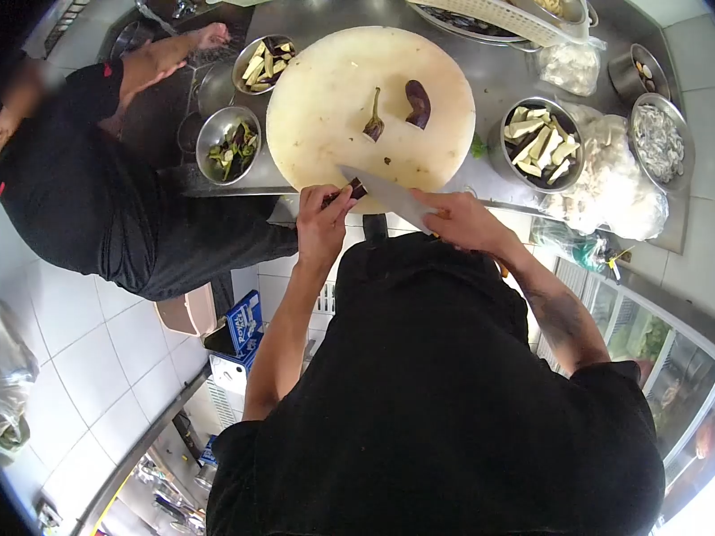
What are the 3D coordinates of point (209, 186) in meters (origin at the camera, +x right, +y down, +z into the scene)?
(-0.364, -0.198, 0.586)

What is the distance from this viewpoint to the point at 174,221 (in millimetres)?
562

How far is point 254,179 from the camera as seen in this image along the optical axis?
2.038 feet

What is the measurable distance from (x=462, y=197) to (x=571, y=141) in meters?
0.267

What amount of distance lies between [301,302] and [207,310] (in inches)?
32.00

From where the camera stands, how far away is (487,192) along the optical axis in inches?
19.90

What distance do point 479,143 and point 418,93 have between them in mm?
186

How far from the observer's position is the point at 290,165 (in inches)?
17.45

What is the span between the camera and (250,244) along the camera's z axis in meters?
0.881

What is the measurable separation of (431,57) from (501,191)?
30.4cm

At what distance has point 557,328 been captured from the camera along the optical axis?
28.7cm

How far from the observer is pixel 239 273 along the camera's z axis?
4.180 feet

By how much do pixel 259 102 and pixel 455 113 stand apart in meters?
0.422

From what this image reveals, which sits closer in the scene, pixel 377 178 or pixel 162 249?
pixel 377 178

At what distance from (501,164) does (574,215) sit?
193 mm

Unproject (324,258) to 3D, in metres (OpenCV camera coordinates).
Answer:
(-0.047, -0.013, 0.386)

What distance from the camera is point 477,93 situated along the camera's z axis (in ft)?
1.475

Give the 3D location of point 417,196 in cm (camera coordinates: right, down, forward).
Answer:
(8.5, -10.4, 38.4)

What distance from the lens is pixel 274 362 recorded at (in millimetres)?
368
